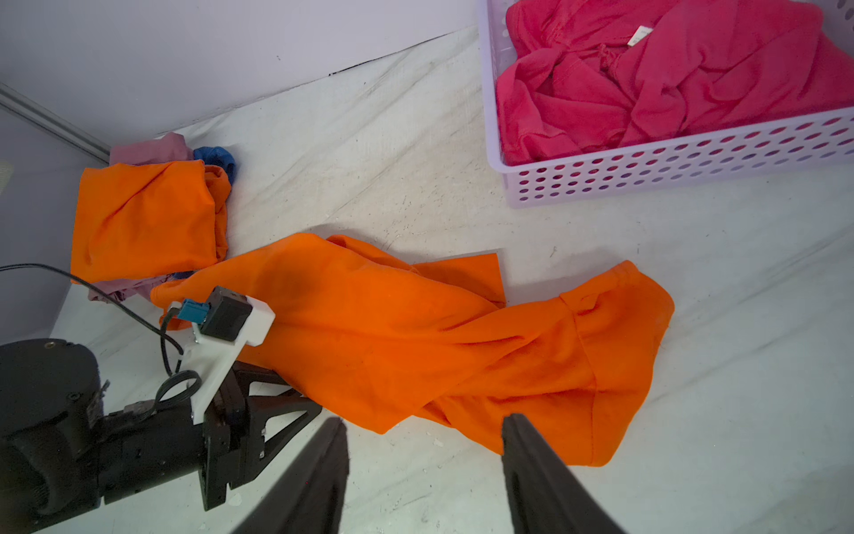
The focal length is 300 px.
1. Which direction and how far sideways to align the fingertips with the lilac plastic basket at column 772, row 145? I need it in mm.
272 right
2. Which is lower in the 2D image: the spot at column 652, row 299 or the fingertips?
the fingertips
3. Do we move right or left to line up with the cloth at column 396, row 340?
left
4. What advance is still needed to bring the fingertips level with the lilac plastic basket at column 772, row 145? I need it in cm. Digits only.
18.6
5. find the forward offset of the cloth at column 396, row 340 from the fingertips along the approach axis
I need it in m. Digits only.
0.174
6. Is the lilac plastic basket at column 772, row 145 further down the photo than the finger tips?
no
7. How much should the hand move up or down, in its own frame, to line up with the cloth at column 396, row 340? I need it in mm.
113 down
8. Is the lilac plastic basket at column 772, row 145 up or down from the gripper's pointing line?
up
